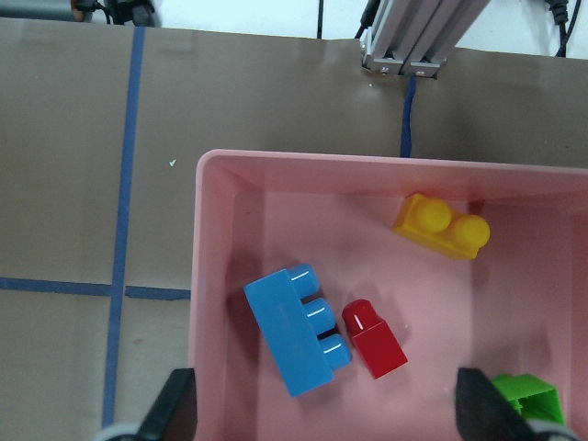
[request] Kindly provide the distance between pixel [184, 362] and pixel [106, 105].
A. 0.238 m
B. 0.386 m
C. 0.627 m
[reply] A.
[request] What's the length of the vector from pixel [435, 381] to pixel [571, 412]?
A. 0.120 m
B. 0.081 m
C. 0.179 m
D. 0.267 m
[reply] A.
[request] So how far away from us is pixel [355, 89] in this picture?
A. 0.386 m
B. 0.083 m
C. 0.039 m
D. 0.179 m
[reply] A.
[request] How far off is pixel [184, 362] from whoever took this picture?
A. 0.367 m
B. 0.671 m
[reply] A.
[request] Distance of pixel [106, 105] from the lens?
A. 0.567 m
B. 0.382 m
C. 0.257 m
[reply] B.
